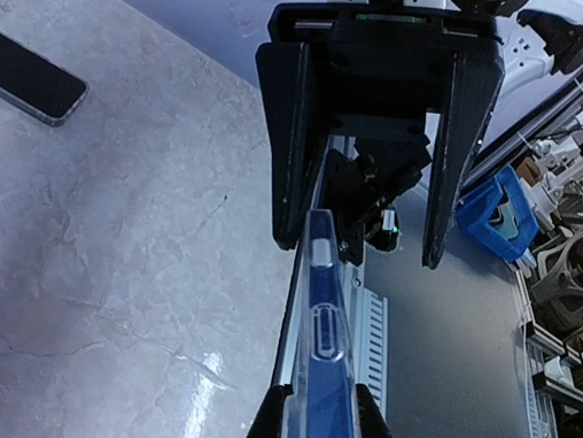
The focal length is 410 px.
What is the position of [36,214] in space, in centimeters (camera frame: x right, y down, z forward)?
(-20.8, -0.1, 28.6)

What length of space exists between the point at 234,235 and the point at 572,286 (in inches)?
81.21

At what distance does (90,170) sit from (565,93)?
0.717 metres

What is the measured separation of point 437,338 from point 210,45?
58.0cm

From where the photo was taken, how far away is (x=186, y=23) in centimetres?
61.6

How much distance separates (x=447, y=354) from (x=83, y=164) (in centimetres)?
48.9

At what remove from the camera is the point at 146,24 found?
0.521 m

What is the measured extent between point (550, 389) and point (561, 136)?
460mm

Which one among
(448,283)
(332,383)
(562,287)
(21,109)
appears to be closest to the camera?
(332,383)

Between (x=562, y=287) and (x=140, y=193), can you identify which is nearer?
(x=140, y=193)

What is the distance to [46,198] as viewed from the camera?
30.0 centimetres

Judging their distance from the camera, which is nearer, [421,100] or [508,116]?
[421,100]

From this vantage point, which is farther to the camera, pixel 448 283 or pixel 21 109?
pixel 448 283

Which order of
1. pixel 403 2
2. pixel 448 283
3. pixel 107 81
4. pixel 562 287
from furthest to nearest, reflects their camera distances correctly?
pixel 562 287, pixel 448 283, pixel 107 81, pixel 403 2

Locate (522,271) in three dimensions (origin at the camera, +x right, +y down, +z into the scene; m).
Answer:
(0.505, 0.121, 0.786)

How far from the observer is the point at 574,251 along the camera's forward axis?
187.2 centimetres

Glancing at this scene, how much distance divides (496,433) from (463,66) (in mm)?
531

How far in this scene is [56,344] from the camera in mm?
245

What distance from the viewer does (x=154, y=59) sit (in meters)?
0.490

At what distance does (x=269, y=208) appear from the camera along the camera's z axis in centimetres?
46.1

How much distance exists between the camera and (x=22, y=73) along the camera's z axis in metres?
0.331

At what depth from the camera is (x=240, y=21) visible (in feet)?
1.989

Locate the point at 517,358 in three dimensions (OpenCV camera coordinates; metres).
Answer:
(0.391, 0.249, 0.608)
